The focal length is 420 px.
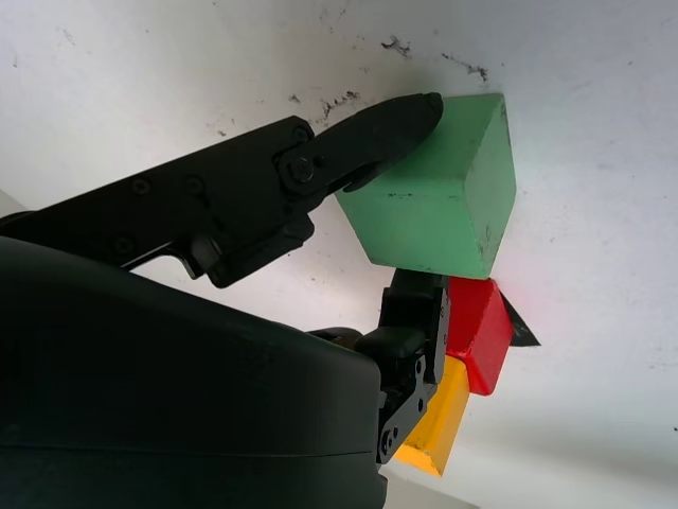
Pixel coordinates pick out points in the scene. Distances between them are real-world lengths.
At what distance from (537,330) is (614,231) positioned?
96 millimetres

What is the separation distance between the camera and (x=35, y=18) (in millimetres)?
243

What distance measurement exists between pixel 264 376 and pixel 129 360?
0.069 ft

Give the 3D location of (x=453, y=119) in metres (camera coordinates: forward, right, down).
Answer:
(0.138, 0.035, -0.045)

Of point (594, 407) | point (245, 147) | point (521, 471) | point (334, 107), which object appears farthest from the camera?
point (521, 471)

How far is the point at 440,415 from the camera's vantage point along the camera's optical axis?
19.4 centimetres

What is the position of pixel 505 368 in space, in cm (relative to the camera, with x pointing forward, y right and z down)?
(31.4, 12.0, 8.5)

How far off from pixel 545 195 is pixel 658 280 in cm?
6.6

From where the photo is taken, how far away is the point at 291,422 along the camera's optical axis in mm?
71

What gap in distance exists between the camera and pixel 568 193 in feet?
0.563

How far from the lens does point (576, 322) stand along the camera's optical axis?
9.13 inches

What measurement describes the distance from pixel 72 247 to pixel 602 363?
10.96 inches

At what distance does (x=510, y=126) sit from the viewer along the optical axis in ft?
0.526

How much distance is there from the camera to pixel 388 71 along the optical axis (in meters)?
0.166

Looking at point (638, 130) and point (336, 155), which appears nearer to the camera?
point (336, 155)

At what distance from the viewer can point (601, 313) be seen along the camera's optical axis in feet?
0.714

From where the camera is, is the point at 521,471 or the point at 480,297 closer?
the point at 480,297

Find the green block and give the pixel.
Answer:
(439, 202)
